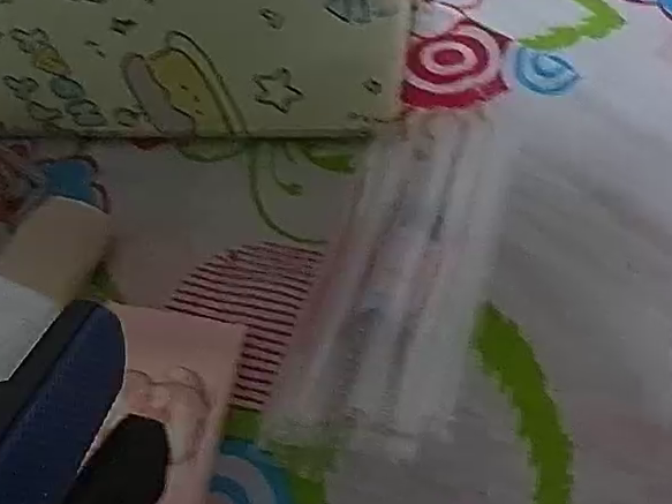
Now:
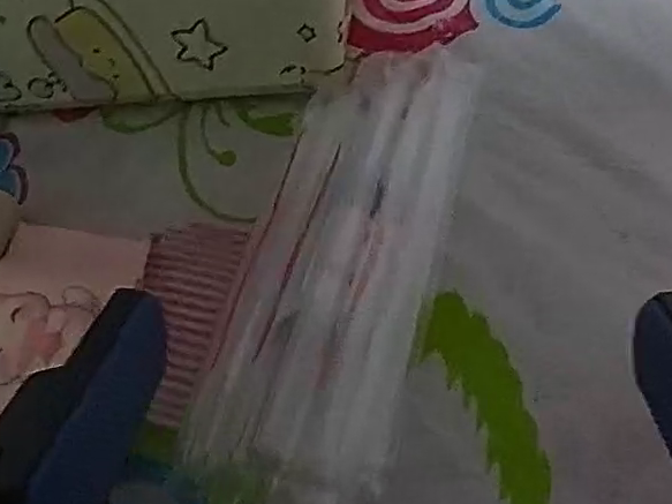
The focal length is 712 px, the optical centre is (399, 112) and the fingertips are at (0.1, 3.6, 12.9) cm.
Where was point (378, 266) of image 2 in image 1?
[440, 277]
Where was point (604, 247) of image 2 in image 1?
[614, 274]
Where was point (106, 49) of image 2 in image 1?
[193, 87]
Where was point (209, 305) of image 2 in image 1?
[286, 309]
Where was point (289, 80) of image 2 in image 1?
[352, 126]
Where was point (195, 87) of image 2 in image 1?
[267, 126]
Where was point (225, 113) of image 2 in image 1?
[291, 151]
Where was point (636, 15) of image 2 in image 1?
[643, 86]
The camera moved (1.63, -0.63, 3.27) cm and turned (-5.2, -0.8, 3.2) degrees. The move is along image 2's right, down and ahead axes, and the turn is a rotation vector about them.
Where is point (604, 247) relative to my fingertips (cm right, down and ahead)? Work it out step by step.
Match in image 1: (614, 274)
Lens distortion: significant, but it mostly cancels in the depth
Corrected for the turn = (614, 274) rotated by (5.2, 0.8, -3.2) degrees = (628, 196)
Shift in y = 196 - 247 = -51 px
Pixels from centre = 196 - 112 = 84 px
Depth = (focal length * move down - pixels from centre * move ahead) / shift = (712 * (-0.63) - 84 * 3.27) / (-51) = (-448.56 - 274.68) / (-51) = -723.24 / (-51) = 14.2 cm
Right of the camera ~ 4.3 cm
Down from the camera ~ 2.8 cm
Offset = (right, down, depth) - fingertips = (4.3, 2.8, 14.2) - (0.1, 3.6, 12.9) = (4.2, -0.8, 1.3) cm
If I closed now, would that point be between the fingertips? maybe
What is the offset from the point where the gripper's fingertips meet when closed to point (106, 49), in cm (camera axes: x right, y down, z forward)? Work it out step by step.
Match in image 1: (193, 87)
Lens distortion: too large to triangulate
Depth by eye ~ 17.2 cm
Right of the camera ~ -7.5 cm
Down from the camera ~ -1.6 cm
Offset = (right, down, depth) - fingertips = (-7.5, -1.6, 17.2) - (0.1, 3.6, 12.9) = (-7.6, -5.2, 4.3) cm
If I closed now, would that point be between the fingertips? no
